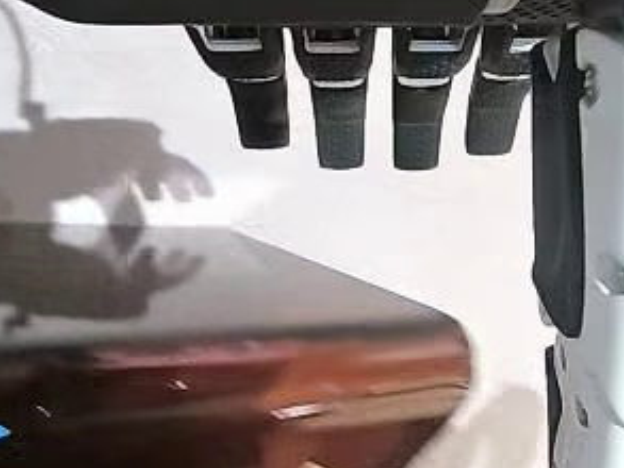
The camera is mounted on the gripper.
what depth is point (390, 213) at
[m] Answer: approx. 0.771m
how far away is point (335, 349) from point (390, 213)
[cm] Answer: approx. 46.8cm
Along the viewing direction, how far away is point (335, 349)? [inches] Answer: approx. 12.4in
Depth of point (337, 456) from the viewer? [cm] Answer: approx. 33.7cm
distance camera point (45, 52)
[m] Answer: approx. 0.607m
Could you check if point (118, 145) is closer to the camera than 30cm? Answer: no
